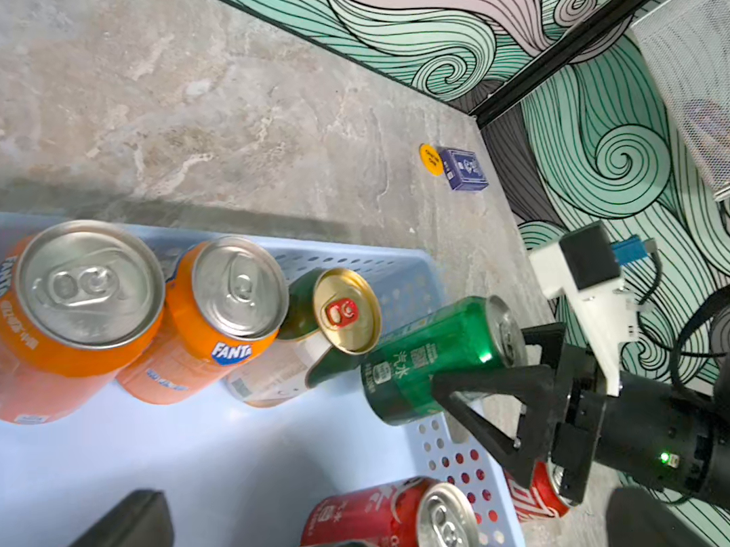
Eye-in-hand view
Q: Is the gold-topped can at 334,311 on the gripper's right or left side?
A: Left
Q: Is the gap between the fingertips and the red can at 415,517 smaller than 9.8 cm? (Y/N)
A: N
Q: How far is the basket at 17,486 from where the fingertips are?
A: Roughly 23.9 cm
Q: The distance from the gripper fingertips to the orange can at 67,322 is what?
A: Roughly 15.3 cm
Q: Report the depth value at the gold-topped can at 334,311.
A: Roughly 27.7 cm
